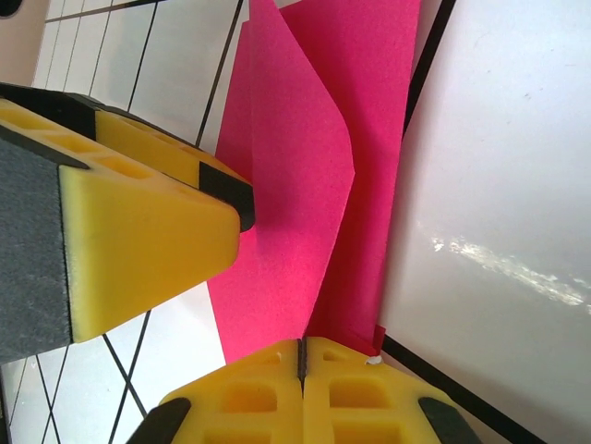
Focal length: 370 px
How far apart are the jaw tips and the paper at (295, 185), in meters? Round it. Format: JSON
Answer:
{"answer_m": 0.05}
